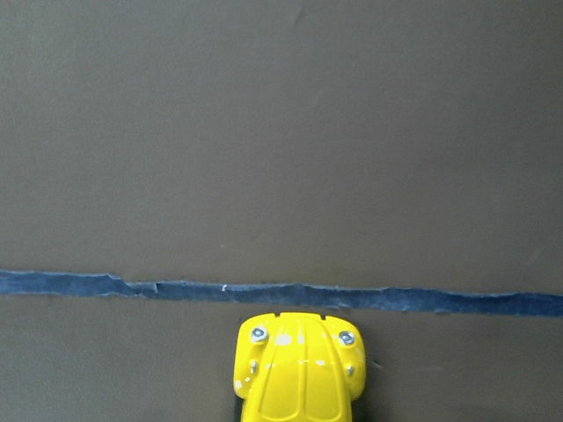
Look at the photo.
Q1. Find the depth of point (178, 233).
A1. Roughly 15.9 cm

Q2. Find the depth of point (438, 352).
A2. Roughly 16.9 cm

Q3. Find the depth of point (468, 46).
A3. Roughly 15.5 cm

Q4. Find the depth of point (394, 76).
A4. Roughly 15.5 cm

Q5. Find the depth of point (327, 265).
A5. Roughly 16.3 cm

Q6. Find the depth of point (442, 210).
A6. Roughly 16.2 cm

